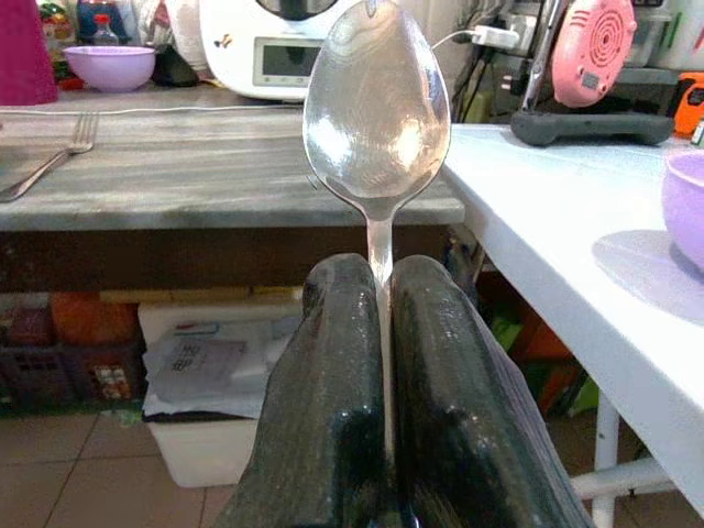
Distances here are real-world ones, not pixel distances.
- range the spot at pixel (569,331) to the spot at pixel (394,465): 10.1 inches
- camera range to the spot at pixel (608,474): 20.8 inches
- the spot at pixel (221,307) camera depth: 36.6 inches
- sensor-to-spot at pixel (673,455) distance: 8.3 inches
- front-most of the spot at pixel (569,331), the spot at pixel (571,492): The spot at pixel (571,492)
